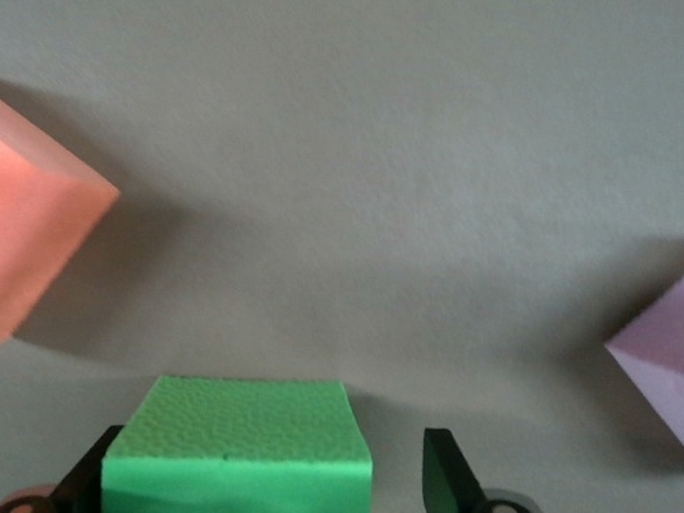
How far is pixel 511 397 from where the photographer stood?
0.184 meters

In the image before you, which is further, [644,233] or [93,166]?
[644,233]

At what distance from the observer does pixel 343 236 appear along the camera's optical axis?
173 mm

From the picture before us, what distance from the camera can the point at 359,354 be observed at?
0.579 ft

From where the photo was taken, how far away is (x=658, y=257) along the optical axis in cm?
18.6

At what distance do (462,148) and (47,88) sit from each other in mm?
132

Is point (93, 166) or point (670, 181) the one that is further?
point (670, 181)

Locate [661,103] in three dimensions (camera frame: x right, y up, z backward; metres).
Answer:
(0.106, 0.051, -0.182)

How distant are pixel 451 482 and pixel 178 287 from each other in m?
0.099

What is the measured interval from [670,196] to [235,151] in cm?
14.7

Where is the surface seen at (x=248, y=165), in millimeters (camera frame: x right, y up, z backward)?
(-30, 29, -168)

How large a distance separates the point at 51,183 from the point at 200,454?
0.069 meters

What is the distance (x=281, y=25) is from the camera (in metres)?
0.166

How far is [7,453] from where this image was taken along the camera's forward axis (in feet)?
0.542

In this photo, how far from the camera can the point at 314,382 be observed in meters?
0.175

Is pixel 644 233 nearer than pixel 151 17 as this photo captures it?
No

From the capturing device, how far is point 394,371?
0.178 meters
